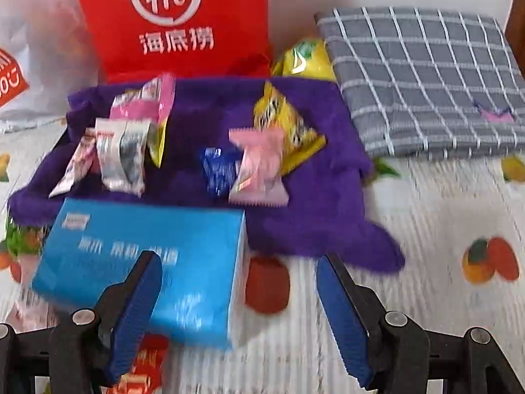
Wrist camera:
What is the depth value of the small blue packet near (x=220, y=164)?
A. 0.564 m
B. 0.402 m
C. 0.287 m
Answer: C.
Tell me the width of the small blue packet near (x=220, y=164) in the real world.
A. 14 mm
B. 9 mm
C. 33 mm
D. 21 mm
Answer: C.
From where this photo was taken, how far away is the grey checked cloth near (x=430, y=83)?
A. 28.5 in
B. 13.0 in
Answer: B.
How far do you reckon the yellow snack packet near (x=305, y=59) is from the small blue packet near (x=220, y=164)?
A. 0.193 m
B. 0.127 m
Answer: A.
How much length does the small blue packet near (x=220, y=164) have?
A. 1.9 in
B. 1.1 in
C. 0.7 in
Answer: A.
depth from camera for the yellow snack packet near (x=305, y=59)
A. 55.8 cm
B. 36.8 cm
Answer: B.
